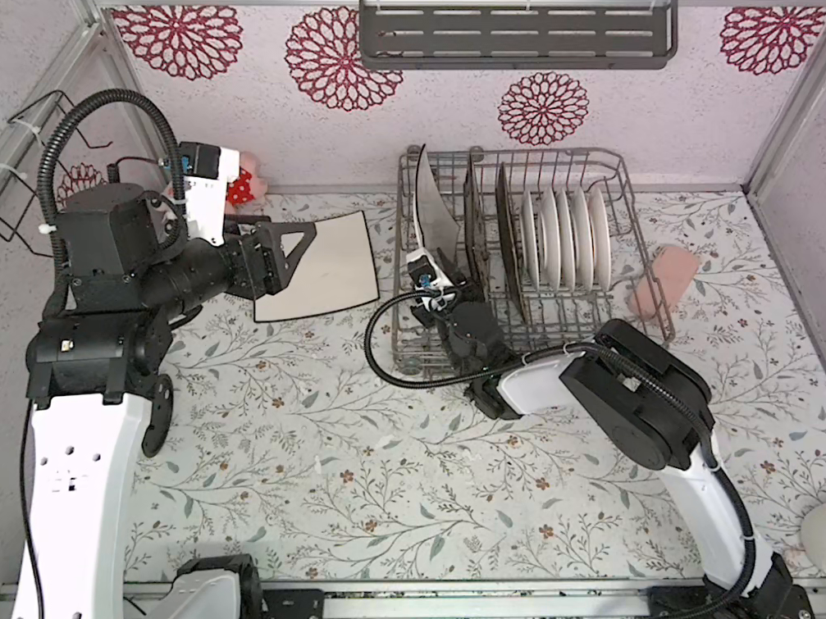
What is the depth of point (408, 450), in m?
0.896
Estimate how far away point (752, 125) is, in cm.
117.4
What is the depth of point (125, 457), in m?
0.427
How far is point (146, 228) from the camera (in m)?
0.490
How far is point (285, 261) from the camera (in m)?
0.601
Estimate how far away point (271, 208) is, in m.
1.209
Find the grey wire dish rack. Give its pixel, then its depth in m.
(544, 289), 1.077 m
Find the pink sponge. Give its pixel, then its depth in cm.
(673, 267), 109.6 cm
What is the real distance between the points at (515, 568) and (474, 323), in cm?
32.7
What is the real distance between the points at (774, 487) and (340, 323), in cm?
69.6
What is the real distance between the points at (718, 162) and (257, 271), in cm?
102.8
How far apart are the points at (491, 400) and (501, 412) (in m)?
0.021
